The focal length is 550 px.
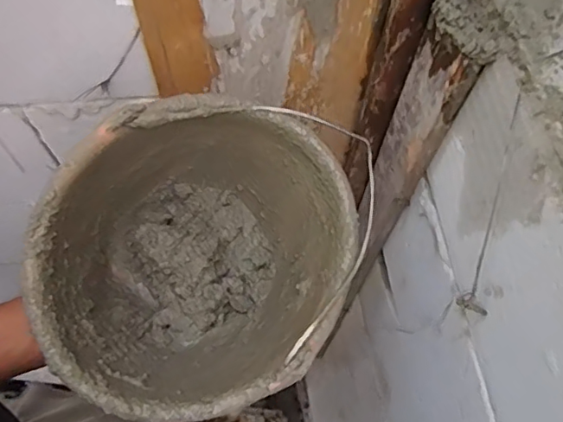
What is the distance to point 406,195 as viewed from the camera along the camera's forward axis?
559mm

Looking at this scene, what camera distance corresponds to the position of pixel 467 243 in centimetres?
44.9

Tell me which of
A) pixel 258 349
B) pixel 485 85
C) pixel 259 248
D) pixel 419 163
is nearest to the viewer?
pixel 485 85

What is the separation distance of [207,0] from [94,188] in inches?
6.77

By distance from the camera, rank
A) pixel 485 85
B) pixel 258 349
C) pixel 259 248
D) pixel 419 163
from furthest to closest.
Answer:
pixel 259 248 > pixel 419 163 > pixel 258 349 > pixel 485 85

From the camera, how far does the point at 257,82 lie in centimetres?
52.1

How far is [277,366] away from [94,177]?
20.0 centimetres

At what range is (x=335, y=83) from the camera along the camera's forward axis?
1.748 feet

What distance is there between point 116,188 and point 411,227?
30.2cm

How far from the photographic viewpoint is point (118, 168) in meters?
0.447

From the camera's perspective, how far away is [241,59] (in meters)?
0.491

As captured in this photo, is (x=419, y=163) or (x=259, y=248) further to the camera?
(x=259, y=248)

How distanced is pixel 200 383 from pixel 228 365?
35 millimetres

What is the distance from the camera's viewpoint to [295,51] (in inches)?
19.26

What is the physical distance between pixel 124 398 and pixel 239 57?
29.7cm

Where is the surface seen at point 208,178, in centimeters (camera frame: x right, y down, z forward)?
(-7.1, -3.2, 53.7)

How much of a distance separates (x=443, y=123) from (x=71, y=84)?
337 mm

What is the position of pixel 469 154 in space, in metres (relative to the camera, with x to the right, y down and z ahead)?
(0.148, -0.045, 0.429)

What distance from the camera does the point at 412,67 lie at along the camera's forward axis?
18.26 inches

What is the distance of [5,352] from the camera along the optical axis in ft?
1.616

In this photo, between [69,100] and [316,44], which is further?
[69,100]

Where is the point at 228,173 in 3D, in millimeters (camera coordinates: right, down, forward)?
(-51, -36, 530)

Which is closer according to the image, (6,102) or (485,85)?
(485,85)
